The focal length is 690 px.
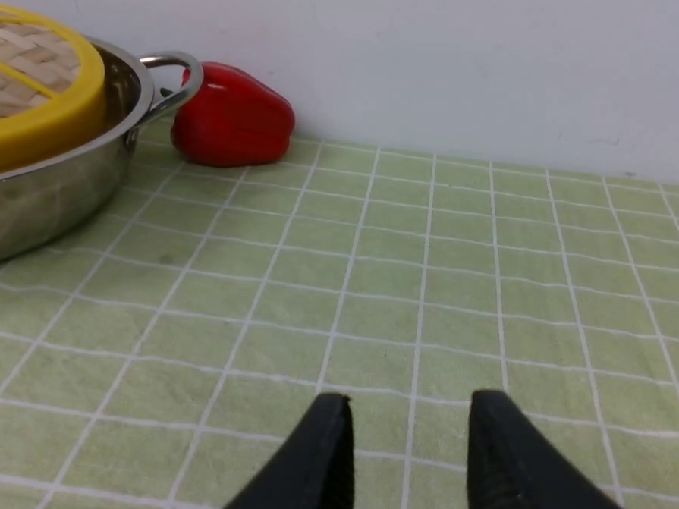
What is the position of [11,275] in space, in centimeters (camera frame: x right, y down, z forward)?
(-19.1, 1.3, 41.9)

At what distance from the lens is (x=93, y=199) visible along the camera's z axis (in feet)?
1.47

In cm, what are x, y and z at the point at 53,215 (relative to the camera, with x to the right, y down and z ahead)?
(-16.6, -2.3, 41.8)

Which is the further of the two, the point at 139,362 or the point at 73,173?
the point at 73,173

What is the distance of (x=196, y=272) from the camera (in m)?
0.43

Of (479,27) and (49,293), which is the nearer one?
(49,293)

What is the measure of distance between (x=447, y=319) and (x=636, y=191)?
260 millimetres

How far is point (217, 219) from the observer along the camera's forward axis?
1.595 ft

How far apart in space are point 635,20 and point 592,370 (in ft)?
0.94

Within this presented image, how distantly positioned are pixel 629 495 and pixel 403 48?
37.9 cm

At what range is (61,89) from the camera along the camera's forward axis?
18.18 inches

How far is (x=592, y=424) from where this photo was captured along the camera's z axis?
33.2cm

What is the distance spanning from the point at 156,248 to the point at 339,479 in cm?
37.9

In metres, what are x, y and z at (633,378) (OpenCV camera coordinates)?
(0.159, 0.067, 0.362)

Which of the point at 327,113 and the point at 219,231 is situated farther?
the point at 327,113

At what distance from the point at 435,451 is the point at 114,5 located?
0.45 meters

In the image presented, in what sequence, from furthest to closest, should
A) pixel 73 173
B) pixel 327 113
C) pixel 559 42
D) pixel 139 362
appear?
pixel 327 113 → pixel 559 42 → pixel 73 173 → pixel 139 362

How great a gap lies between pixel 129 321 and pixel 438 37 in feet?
1.05

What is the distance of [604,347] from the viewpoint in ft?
1.26

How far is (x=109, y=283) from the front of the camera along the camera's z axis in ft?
1.36

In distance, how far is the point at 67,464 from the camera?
30.3cm

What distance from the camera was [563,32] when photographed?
1.701ft

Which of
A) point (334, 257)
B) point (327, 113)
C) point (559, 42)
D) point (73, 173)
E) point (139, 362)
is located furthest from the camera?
point (327, 113)
